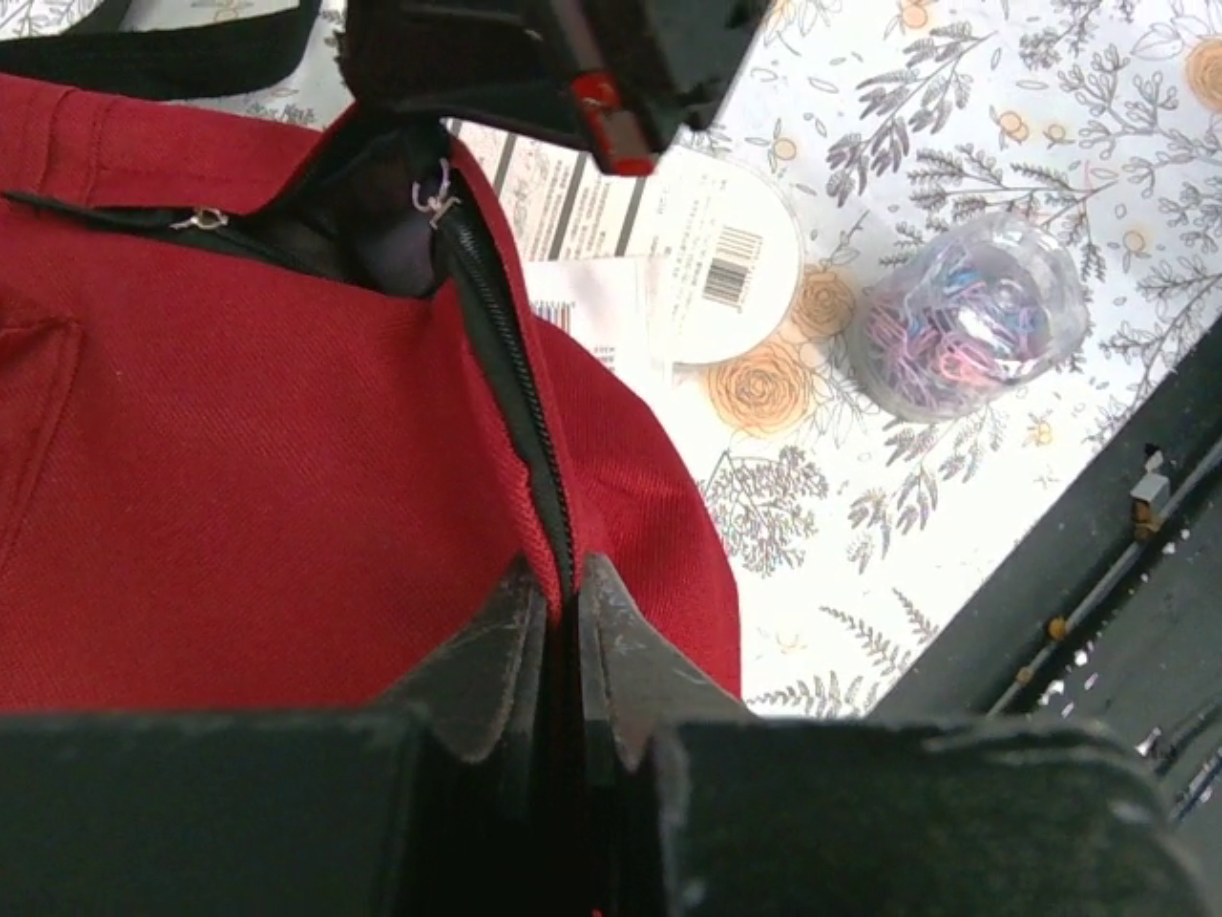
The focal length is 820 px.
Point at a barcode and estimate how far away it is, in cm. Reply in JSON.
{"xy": [734, 256], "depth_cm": 28.5}
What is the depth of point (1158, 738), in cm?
28.9
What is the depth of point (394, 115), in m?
0.188
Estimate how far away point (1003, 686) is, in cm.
29.5
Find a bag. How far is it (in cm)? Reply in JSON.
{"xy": [178, 453], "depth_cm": 18.8}
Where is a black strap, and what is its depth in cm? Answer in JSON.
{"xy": [228, 58], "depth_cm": 28.7}
